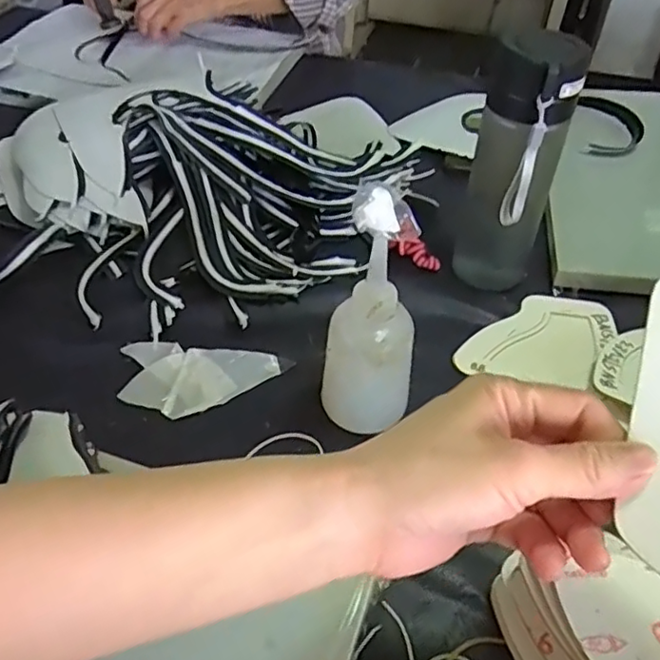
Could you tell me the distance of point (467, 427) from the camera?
23.0cm

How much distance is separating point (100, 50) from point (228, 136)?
351 mm

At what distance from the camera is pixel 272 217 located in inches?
24.84

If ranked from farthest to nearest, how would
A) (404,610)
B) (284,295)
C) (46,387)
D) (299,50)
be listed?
(299,50) → (284,295) → (46,387) → (404,610)

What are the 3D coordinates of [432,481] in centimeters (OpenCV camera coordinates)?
(3.6, 5.4, 22.0)

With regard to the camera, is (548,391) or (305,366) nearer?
(548,391)

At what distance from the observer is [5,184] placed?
663mm

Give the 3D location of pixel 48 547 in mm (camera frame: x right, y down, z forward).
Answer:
(-100, 77, 219)

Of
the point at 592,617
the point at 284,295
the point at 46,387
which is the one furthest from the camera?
the point at 284,295

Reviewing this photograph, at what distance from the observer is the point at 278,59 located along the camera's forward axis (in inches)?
33.75

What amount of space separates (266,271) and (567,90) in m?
0.289

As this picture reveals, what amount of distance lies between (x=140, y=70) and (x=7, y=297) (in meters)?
0.481

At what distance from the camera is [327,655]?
0.327m

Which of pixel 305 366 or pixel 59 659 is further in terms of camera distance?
pixel 305 366

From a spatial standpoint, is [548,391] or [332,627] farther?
[332,627]

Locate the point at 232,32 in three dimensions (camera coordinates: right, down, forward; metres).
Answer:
(-0.147, -0.447, 0.926)

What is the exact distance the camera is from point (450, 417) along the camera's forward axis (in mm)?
234

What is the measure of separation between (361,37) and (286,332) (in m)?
2.380

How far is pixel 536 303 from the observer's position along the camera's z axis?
0.549m

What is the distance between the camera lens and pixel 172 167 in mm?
640

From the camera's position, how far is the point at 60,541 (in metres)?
0.220

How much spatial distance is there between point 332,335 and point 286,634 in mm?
188

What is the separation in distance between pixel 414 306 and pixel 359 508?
0.349 meters
